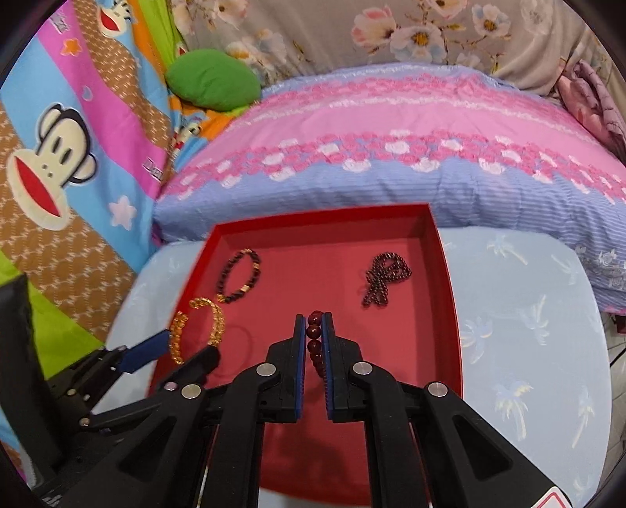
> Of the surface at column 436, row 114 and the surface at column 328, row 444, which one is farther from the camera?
the surface at column 436, row 114
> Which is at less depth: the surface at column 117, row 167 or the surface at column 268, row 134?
the surface at column 117, row 167
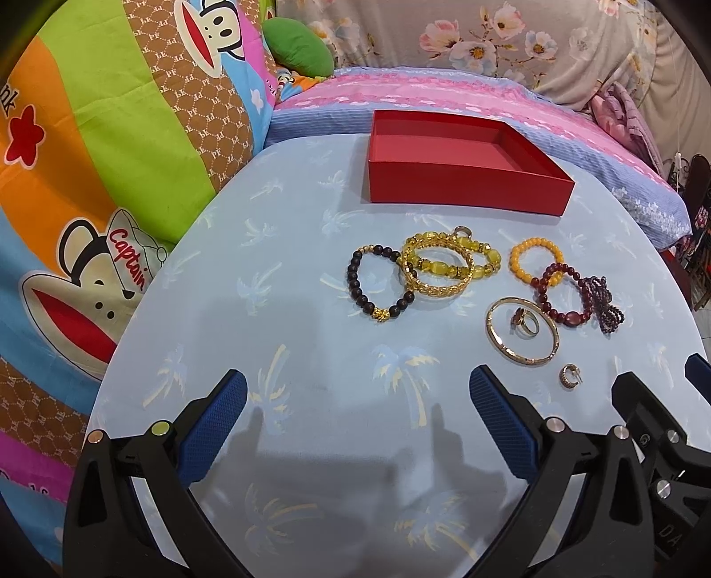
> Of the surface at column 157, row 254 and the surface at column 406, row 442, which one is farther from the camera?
the surface at column 157, row 254
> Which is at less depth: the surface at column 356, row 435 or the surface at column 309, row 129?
the surface at column 356, row 435
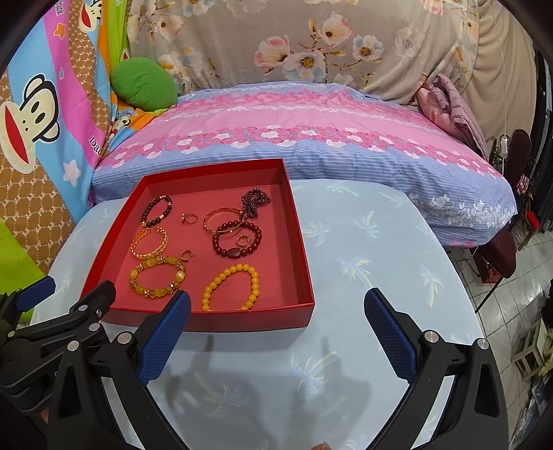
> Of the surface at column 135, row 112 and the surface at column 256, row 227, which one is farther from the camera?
the surface at column 135, row 112
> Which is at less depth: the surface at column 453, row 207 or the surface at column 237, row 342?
the surface at column 237, row 342
